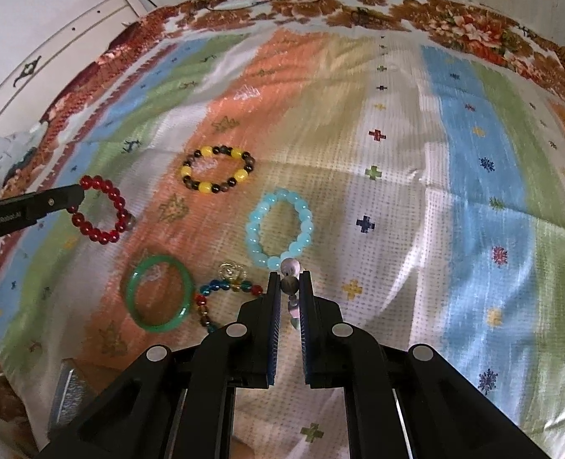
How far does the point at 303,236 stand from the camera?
216mm

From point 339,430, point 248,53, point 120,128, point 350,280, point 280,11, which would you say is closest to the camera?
point 339,430

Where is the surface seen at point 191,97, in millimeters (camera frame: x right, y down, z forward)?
(-150, -212, 360)

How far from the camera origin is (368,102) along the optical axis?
29.2 cm

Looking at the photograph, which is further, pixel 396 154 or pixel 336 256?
pixel 396 154

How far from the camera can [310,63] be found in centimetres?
36.3

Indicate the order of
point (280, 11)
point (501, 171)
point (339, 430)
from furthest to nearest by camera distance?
point (280, 11) > point (501, 171) > point (339, 430)

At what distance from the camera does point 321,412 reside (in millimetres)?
148

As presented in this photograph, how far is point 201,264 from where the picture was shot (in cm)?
22.1

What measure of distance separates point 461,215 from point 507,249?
0.06 meters

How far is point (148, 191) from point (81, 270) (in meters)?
0.13

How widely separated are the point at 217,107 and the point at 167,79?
202 millimetres

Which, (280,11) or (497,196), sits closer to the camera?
(497,196)

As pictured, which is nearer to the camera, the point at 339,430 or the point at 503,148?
the point at 339,430

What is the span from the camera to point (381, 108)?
281 mm

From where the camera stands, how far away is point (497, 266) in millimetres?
175

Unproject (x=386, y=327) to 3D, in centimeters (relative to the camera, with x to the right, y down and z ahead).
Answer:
(7.7, 7.4, 17.3)

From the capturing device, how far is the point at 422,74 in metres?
0.32

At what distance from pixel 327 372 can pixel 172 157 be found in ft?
1.00

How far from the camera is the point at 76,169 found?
0.33 m

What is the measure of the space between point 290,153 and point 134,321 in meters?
0.23

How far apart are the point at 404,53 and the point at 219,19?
1.824 ft

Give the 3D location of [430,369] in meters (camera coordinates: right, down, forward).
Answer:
(0.040, 0.039, 0.055)
